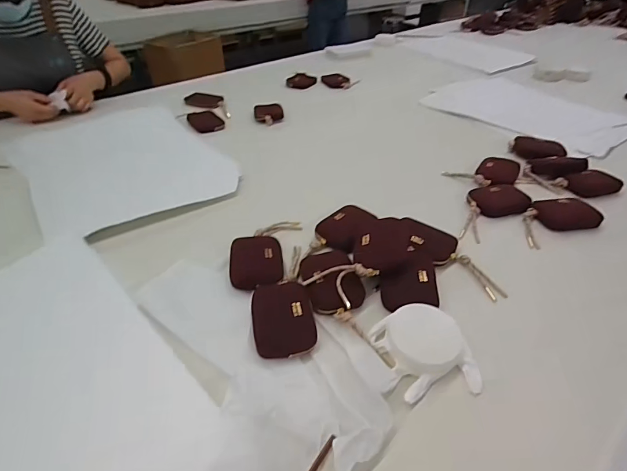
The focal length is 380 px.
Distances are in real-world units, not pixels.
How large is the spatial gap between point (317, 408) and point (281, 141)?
72.9cm

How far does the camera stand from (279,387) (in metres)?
0.45

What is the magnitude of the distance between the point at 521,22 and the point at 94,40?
89.52 inches

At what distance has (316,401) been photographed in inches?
17.36

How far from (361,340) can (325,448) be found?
0.14m

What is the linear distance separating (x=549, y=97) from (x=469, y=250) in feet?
3.38

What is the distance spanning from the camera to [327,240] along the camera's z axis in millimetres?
662

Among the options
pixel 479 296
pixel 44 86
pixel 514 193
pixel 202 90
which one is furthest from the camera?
pixel 202 90

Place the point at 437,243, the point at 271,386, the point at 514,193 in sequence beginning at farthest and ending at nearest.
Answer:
the point at 514,193
the point at 437,243
the point at 271,386

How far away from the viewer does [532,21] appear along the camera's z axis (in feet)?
7.28

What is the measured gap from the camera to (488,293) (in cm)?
59.7

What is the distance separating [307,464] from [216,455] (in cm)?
9.5

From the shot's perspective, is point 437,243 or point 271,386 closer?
point 271,386

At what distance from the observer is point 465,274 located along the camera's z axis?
0.62 metres

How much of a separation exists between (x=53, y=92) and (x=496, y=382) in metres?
1.26

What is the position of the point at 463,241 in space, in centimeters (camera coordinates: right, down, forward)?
(26.8, 1.1, 68.0)

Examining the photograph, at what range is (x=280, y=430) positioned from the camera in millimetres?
414

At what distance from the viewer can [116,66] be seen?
1.27 m

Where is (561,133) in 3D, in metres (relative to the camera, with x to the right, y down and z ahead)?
(0.810, -0.334, 1.242)

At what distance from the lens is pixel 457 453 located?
0.42 meters

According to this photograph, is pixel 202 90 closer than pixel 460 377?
No

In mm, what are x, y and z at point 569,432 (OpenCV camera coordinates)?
(294, 226, 436)

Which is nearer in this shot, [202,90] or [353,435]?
[353,435]
